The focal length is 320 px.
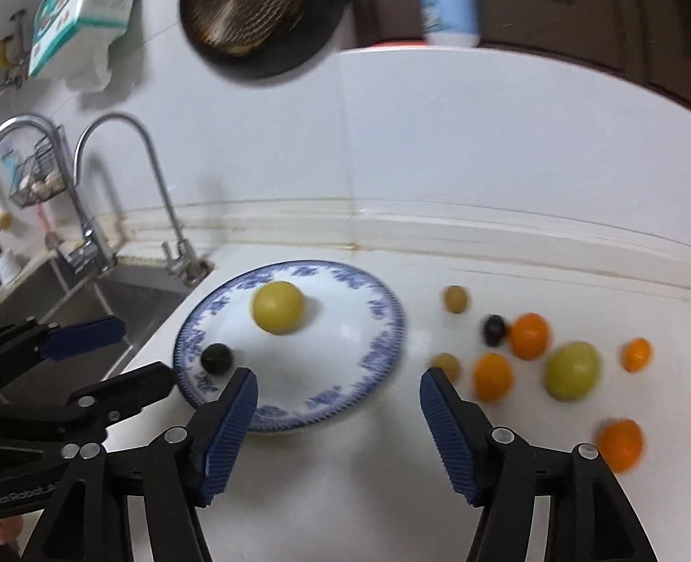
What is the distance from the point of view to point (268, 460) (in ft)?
0.62

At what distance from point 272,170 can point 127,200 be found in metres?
0.36

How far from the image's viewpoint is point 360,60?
0.920 feet

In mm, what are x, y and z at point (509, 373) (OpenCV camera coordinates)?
(120, 66, 202)

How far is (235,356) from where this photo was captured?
0.27 m

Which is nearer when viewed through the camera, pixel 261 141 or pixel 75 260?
pixel 261 141

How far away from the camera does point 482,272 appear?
13.51 inches

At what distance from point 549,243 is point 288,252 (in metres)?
0.34

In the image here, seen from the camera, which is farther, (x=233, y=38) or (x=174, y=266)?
(x=174, y=266)

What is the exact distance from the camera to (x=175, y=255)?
46.7cm

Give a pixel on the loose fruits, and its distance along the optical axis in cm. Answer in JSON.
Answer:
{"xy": [529, 335], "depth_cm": 22.4}

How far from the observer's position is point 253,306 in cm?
28.1

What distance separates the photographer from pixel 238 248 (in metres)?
0.45

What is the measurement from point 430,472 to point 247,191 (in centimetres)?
40.6

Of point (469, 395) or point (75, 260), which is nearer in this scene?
point (469, 395)

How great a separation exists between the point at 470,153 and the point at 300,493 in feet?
1.15

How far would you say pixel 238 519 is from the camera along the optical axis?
0.503ft

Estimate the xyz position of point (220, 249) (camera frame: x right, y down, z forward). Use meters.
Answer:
(-0.190, -0.049, 0.456)
